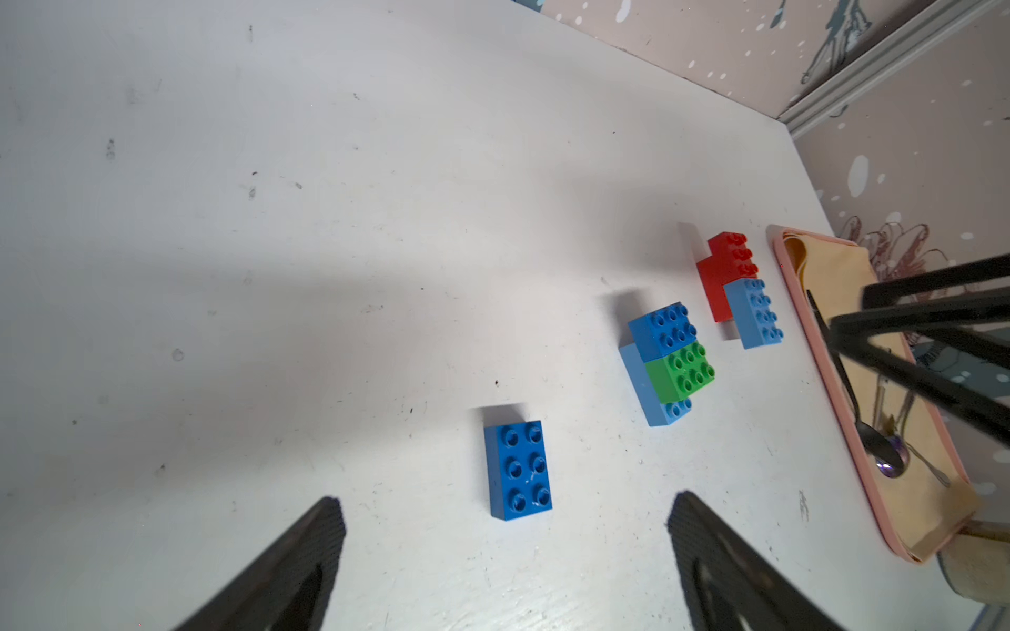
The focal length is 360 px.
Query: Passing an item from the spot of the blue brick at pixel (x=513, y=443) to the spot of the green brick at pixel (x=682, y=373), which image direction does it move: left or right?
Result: Right
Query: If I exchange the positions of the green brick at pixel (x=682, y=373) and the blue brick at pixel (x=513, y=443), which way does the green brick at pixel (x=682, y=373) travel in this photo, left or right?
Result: Left
